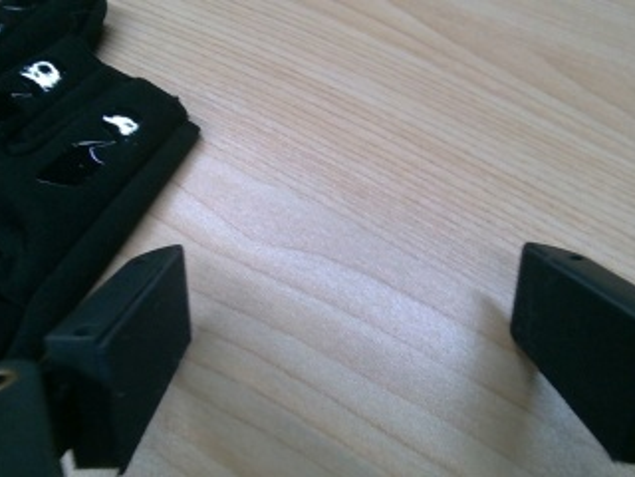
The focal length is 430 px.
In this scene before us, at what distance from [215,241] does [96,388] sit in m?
0.06

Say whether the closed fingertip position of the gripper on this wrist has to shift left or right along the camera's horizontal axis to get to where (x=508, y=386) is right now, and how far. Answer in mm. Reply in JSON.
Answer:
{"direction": "right", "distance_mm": 36}

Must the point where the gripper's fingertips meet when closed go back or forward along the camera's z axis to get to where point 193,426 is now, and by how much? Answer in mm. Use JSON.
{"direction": "back", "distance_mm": 19}

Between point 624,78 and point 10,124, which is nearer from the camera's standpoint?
point 10,124

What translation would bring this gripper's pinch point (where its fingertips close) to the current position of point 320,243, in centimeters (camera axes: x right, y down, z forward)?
(-0.7, -0.5, 0.3)

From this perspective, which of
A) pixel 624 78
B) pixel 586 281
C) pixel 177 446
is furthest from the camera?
pixel 624 78

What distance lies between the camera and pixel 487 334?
10.4 cm

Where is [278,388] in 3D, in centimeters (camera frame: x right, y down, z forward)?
(-0.9, 3.4, 9.7)

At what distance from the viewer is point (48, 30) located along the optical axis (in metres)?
0.14

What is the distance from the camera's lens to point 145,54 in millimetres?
152

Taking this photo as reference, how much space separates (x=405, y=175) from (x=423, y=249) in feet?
0.08

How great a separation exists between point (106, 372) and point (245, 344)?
0.149 ft

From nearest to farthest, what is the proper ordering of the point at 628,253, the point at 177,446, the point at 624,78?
the point at 177,446 < the point at 628,253 < the point at 624,78

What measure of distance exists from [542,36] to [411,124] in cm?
6.9

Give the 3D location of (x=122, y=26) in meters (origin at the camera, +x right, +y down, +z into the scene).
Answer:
(-0.073, -0.079, 0.160)

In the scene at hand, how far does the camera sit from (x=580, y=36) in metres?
0.16

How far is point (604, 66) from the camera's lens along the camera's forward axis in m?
0.15

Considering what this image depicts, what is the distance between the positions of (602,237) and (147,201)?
0.410ft

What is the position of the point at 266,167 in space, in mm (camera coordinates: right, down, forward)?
(-15, -21, 128)

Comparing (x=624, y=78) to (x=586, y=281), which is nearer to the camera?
(x=586, y=281)

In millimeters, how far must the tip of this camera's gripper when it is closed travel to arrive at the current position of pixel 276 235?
20

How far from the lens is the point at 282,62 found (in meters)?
0.15

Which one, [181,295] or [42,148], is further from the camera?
[42,148]

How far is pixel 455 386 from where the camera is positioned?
3.85 inches

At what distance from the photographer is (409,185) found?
0.410 feet

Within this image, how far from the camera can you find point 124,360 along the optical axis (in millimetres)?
63
